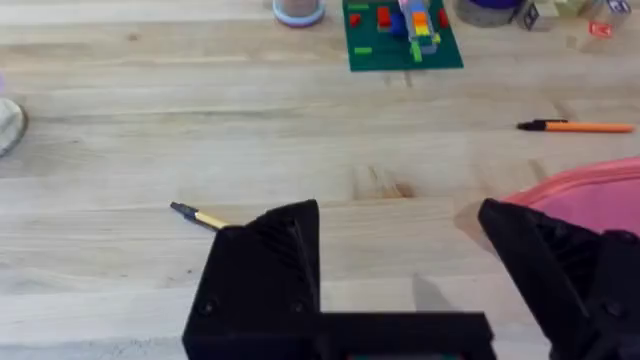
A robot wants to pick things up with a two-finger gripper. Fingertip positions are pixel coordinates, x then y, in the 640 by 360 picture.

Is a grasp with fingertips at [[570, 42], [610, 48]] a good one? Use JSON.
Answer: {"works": true}

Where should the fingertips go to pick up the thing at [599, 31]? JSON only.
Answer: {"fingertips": [[571, 39], [608, 46]]}

